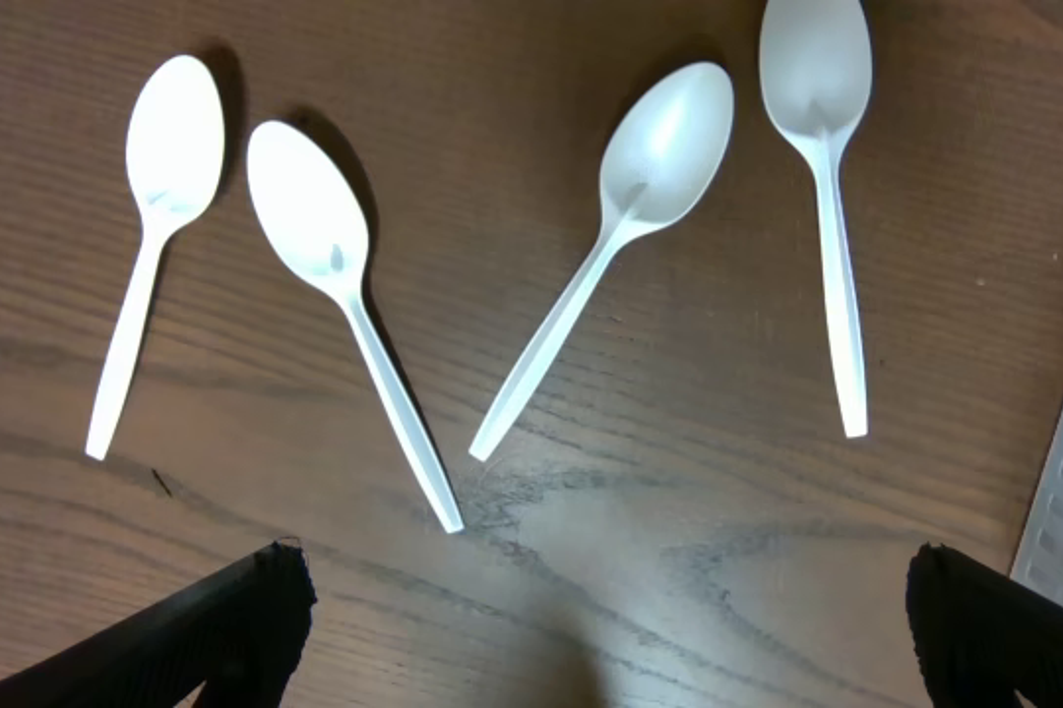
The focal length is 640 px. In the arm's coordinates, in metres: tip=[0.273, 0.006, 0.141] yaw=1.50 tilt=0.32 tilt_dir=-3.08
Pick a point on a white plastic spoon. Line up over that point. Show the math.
White plastic spoon: at (668, 144)
Going straight down, the gripper lands at: (615, 387)
Error right in the picture ≈ 0.017 m
Error up in the picture ≈ 0.088 m
Picture right, in the arm's axes = (cos(yaw), sin(yaw)) = (cos(1.50), sin(1.50)) = (0.071, 0.997)
Picture up, in the arm's axes = (-sin(yaw), cos(yaw)) = (-0.997, 0.071)
Move = error right · picture right + error up · picture up = 0.017 · (0.071, 0.997) + 0.088 · (-0.997, 0.071) = (-0.087, 0.023) m
Target = tip + move = (0.273, 0.006) + (-0.087, 0.023) = (0.186, 0.029) m
Length of the move = √((-0.087)² + 0.023²) = 0.090 m
Lined up before moving (within 0.02 m)? 0.090 ≥ 0.02, so no
